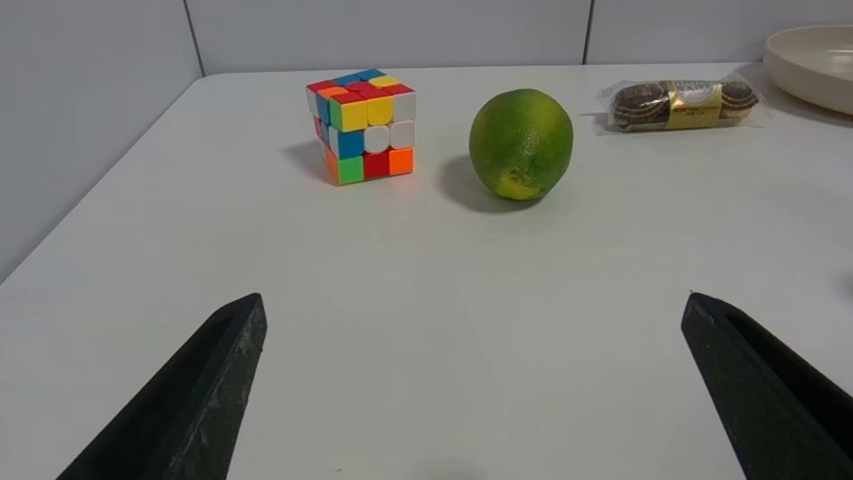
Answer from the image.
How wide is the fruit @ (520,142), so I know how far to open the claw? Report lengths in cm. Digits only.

6.3

